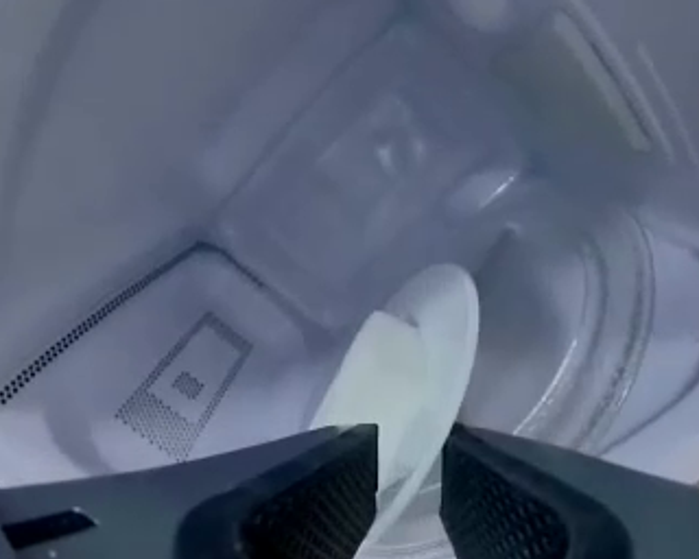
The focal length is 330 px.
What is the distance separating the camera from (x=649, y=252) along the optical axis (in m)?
0.100

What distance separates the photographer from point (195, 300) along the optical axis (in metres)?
0.288

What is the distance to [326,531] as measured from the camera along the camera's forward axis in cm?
7.9

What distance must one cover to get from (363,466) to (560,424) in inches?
2.90

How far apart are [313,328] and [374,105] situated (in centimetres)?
22.4

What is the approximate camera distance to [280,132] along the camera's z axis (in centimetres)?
24.2

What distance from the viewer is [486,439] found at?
87 mm

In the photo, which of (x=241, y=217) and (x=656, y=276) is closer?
(x=656, y=276)

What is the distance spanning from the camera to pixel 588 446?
88 millimetres

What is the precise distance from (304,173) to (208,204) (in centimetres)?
8.5

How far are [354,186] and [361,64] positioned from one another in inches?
3.82

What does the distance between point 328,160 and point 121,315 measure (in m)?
0.202

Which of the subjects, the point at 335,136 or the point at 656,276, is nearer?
the point at 656,276

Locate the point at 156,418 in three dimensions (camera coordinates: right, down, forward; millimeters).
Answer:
(-133, 93, 208)

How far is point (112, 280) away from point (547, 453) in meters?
0.289

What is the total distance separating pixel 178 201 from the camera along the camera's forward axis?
243 mm

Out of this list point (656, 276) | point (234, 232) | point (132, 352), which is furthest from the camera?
point (234, 232)

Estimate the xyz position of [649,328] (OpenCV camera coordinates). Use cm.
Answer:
(10.8, 2.0, 8.9)

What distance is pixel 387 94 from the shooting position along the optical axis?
0.746 feet

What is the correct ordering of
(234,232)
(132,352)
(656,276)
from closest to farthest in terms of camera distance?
(656,276), (132,352), (234,232)

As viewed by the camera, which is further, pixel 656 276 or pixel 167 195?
pixel 167 195

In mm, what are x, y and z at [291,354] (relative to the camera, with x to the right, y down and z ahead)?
(-57, 73, 322)

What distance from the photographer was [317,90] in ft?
0.738
